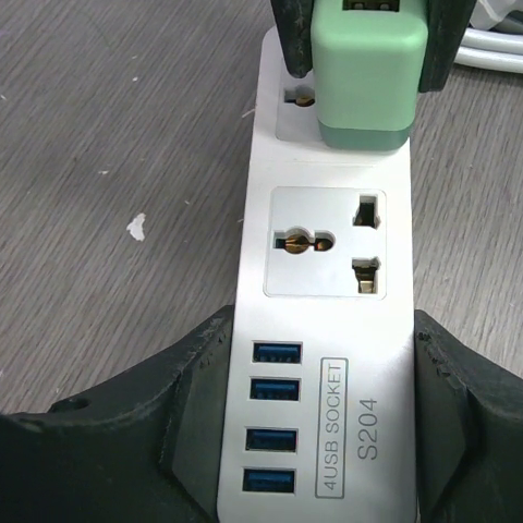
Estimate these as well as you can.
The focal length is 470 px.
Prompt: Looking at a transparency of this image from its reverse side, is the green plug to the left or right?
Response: left

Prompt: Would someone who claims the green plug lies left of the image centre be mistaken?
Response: yes

